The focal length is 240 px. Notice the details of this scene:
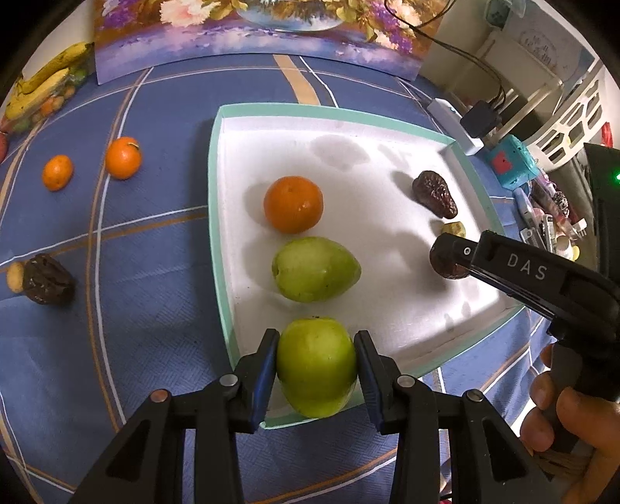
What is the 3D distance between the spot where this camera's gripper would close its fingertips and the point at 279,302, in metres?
0.03

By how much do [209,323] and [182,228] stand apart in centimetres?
6.8

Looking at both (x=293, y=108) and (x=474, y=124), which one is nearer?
(x=293, y=108)

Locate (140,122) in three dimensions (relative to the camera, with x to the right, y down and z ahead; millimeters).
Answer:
(-174, -151, 154)

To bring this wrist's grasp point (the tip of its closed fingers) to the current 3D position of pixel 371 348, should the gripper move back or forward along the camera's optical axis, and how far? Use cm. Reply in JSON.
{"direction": "back", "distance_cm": 3.5}

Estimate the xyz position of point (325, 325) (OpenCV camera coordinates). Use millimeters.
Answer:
(5, 24, 105)

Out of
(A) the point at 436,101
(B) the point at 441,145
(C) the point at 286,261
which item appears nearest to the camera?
(C) the point at 286,261

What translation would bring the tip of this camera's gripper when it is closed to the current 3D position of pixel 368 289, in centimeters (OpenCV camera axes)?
(3.9, -2.3, 3.7)

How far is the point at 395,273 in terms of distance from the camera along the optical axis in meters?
0.18

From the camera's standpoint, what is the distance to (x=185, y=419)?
0.06 metres

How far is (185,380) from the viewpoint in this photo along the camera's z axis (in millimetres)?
118

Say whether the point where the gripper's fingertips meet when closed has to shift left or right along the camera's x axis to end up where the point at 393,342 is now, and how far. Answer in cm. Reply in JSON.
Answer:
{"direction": "right", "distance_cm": 5.8}

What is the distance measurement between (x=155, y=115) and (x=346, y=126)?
0.650ft

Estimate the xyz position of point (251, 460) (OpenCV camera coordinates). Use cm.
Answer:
(-3.9, 11.8, 11.1)

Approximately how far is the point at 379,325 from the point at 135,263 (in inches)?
6.93

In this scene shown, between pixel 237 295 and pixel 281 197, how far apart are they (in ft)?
0.21

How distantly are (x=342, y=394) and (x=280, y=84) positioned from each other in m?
0.31

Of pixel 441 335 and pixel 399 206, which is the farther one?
pixel 399 206

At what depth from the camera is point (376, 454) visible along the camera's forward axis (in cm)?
13.1

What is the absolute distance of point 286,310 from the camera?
0.15m

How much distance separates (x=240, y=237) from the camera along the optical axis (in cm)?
15.2

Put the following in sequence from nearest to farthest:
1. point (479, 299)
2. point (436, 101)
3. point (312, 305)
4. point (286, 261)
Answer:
point (286, 261) → point (312, 305) → point (479, 299) → point (436, 101)

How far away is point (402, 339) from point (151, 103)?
0.34 m

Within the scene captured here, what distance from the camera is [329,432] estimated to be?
130 mm

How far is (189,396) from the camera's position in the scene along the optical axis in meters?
0.07

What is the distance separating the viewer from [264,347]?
0.10 meters

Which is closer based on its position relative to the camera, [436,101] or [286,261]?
[286,261]
